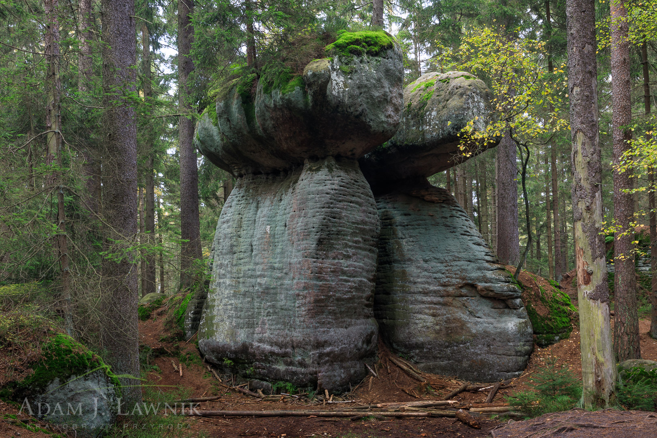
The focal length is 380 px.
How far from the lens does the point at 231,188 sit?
47.4ft

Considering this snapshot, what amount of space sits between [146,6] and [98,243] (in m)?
10.3

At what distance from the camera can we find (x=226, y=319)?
8430 mm

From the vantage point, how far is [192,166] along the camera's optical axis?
39.1 feet

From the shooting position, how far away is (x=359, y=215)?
7.79 meters

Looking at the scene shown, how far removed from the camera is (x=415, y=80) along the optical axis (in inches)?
393

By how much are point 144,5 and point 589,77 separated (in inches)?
513

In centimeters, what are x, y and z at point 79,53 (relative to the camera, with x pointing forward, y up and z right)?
(635, 275, -413)

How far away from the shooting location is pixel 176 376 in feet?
26.5

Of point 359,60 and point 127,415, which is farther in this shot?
point 359,60

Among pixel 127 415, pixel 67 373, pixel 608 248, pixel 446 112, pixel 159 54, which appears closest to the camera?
pixel 67 373

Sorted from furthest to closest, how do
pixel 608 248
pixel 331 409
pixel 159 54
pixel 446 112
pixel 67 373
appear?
pixel 159 54 → pixel 608 248 → pixel 446 112 → pixel 331 409 → pixel 67 373

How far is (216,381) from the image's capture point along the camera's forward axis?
7.99m

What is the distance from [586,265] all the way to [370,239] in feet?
12.2

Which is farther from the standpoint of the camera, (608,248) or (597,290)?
(608,248)

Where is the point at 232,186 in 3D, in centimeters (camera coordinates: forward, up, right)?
(1408, 120, -354)

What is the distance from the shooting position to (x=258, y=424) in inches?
237

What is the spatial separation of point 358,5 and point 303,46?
9.48 meters

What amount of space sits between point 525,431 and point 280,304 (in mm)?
4534

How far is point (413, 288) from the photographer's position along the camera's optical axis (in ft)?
28.0

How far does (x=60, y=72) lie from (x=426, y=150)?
726cm

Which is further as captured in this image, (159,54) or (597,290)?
(159,54)

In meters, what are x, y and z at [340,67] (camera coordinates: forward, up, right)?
(7.14, 2.83, 0.22)
